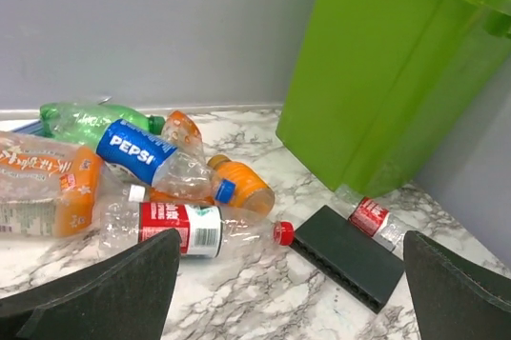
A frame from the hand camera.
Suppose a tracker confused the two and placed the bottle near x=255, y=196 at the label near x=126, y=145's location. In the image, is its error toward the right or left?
left
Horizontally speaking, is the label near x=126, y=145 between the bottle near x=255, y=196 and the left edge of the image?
yes
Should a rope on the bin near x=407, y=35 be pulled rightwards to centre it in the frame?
no
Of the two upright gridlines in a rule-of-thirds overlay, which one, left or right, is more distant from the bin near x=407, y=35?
left
